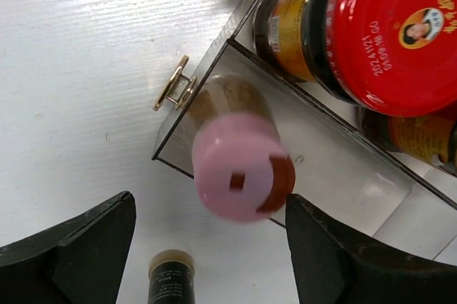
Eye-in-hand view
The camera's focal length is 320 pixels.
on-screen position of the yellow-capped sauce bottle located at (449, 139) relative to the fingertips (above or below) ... above
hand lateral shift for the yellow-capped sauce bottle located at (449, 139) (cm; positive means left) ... -12.6
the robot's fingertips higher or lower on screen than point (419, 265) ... higher
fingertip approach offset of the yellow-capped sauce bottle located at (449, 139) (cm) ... 3.6
